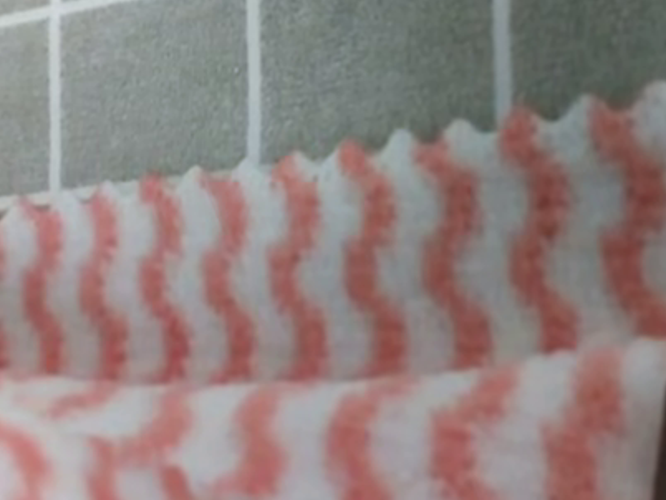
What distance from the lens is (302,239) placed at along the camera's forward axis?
7.00 inches

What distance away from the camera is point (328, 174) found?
0.579ft

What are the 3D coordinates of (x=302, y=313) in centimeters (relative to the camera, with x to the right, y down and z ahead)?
(-0.5, 1.1, 17.7)

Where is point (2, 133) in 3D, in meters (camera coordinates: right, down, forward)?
(-0.070, -0.025, 0.214)

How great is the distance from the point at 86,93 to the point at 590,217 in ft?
0.344

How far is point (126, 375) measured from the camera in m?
0.193

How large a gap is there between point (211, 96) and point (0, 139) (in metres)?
0.053

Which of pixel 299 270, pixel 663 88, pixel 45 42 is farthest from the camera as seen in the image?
pixel 45 42

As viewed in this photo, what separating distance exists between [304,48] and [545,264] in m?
0.059

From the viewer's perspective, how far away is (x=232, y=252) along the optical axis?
184 mm

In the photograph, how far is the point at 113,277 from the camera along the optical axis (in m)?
0.196

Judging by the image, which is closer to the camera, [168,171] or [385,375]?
[385,375]

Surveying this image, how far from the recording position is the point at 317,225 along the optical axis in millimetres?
177

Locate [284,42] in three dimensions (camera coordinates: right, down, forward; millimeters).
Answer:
(-9, -38, 184)

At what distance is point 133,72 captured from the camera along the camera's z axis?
19.9cm

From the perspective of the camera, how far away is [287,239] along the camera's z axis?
0.179 meters

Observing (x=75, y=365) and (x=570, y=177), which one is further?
(x=75, y=365)

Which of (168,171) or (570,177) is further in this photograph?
(168,171)

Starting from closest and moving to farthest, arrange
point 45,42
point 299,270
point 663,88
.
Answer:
point 663,88, point 299,270, point 45,42

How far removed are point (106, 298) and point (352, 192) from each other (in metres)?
0.055

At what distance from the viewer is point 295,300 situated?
17.8 centimetres

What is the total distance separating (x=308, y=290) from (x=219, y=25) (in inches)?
2.13

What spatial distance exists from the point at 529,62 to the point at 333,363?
6.0 centimetres
